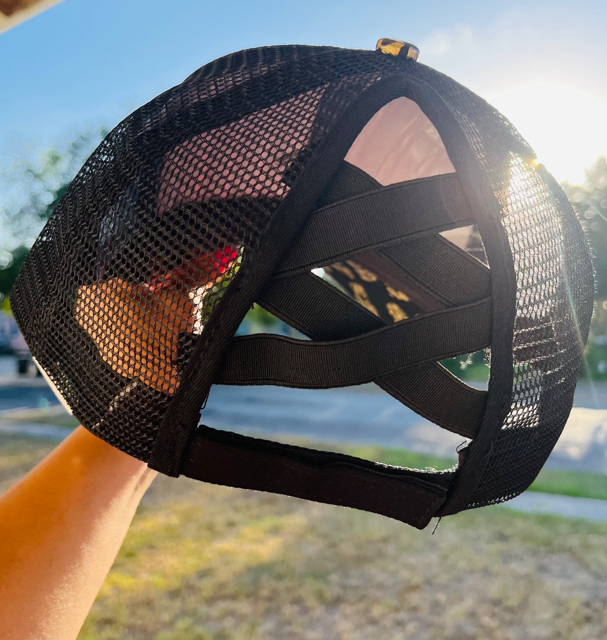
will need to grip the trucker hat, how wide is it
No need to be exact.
184 millimeters
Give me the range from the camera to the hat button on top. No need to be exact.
284 millimeters
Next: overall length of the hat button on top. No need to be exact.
15 millimeters
